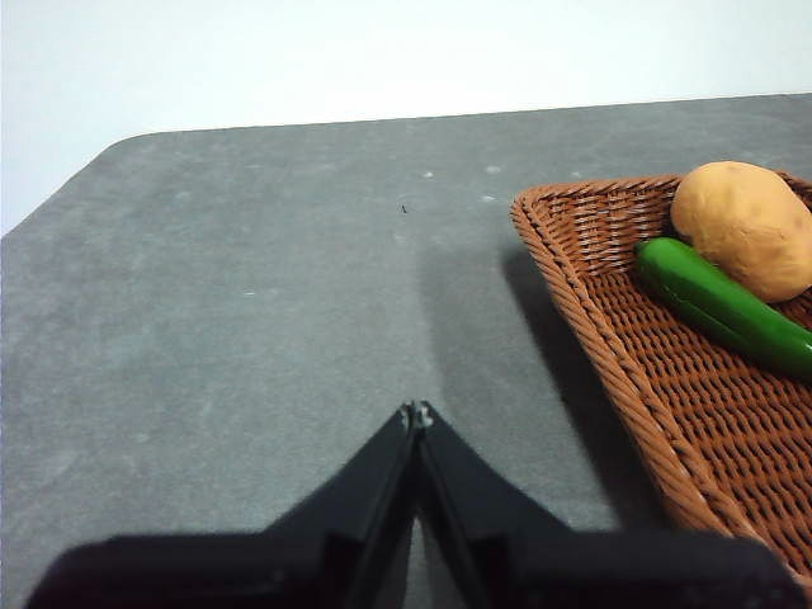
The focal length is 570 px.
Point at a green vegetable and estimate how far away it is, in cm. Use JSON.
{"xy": [723, 305], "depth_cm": 30.4}
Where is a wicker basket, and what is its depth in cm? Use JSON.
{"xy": [596, 317], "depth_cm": 25.1}
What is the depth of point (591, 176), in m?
0.55
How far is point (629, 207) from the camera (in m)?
0.38
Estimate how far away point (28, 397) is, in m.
0.32
